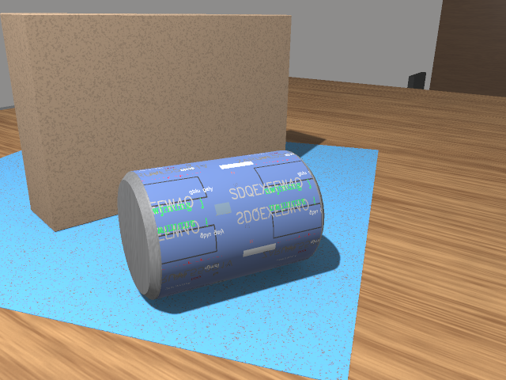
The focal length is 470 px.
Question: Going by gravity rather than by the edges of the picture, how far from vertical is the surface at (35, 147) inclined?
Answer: around 0 degrees

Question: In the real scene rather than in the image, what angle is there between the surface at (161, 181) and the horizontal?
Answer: around 19 degrees

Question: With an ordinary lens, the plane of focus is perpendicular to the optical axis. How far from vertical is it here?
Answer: around 21 degrees

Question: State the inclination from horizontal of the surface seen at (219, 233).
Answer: around 75 degrees

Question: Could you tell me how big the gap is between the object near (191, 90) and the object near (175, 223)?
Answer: around 7.7 cm

